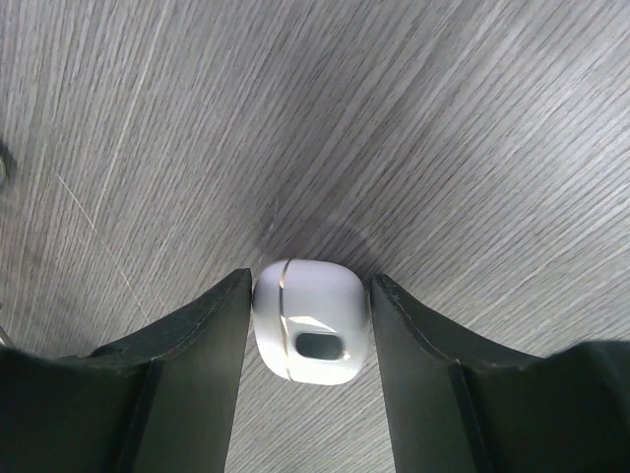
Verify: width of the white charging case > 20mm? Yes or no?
Yes.
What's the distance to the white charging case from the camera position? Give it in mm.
The photo places the white charging case at a depth of 136mm.
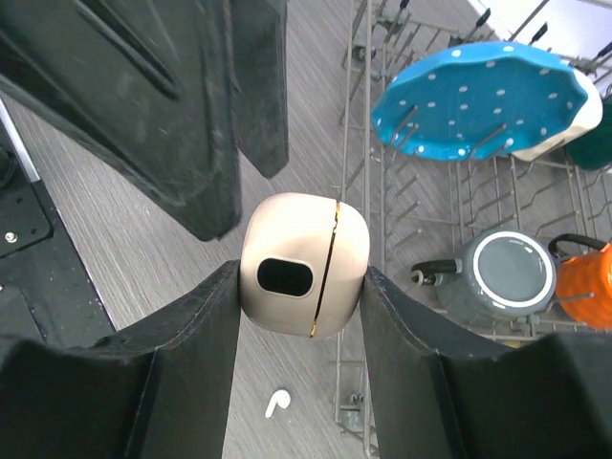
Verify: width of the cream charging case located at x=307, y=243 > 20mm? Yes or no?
Yes.
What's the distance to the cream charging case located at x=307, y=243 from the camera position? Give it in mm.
The photo places the cream charging case located at x=307, y=243 at a depth of 124mm.
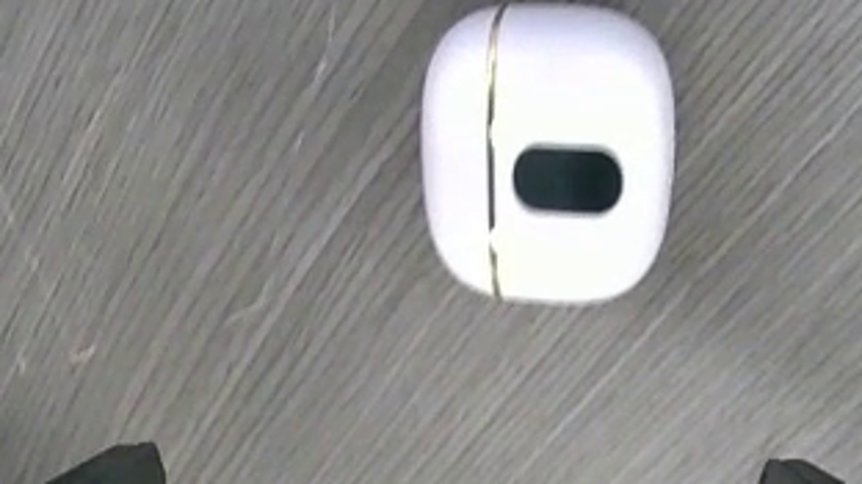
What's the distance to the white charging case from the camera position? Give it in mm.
The photo places the white charging case at a depth of 181mm.
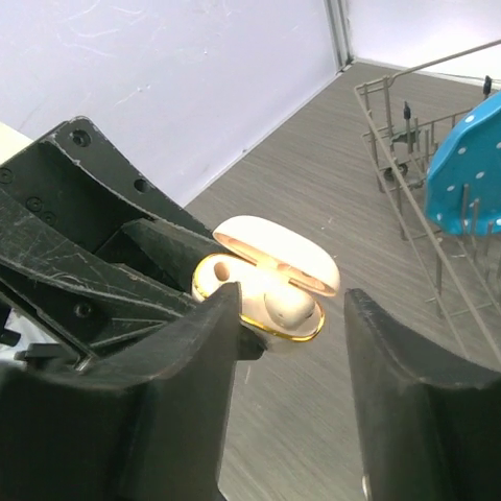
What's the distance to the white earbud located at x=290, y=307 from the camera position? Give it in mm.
The photo places the white earbud located at x=290, y=307 at a depth of 147mm.
